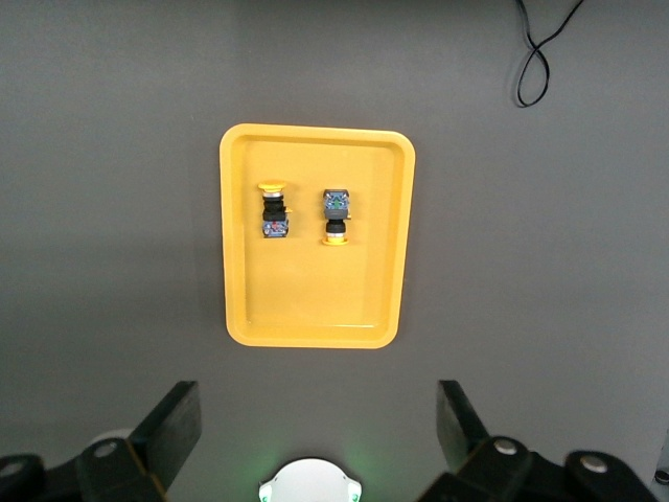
The real-world width of the yellow tray is close to 26.7 cm.
